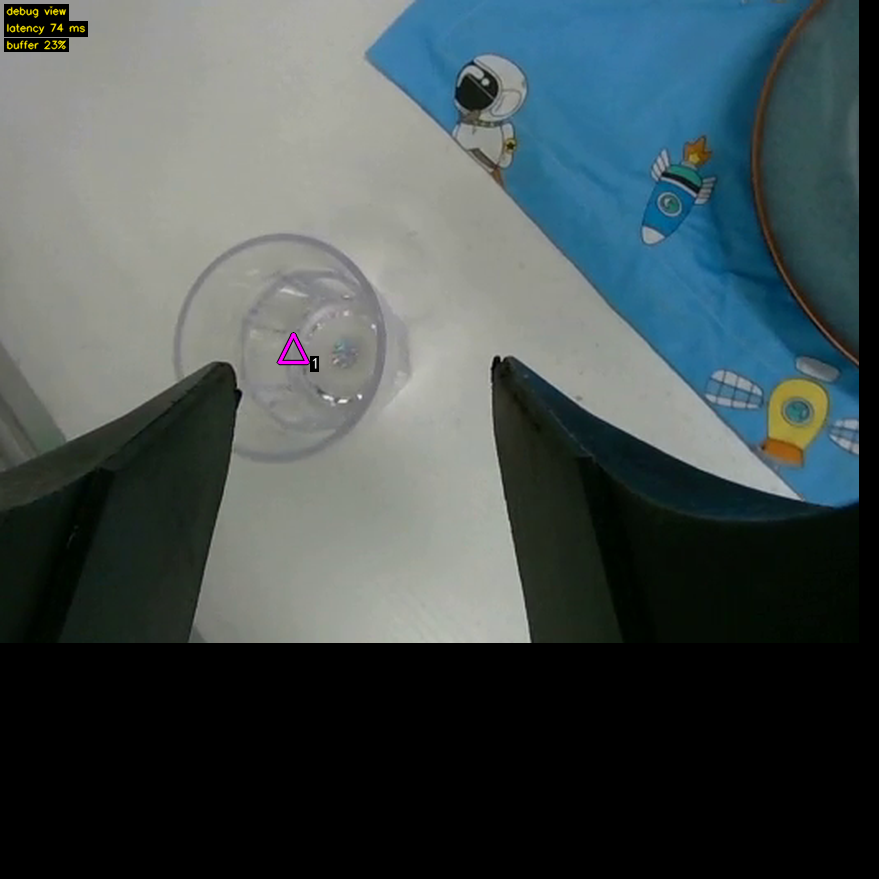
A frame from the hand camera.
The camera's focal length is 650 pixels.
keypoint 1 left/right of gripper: left
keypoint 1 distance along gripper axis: 0.11 m
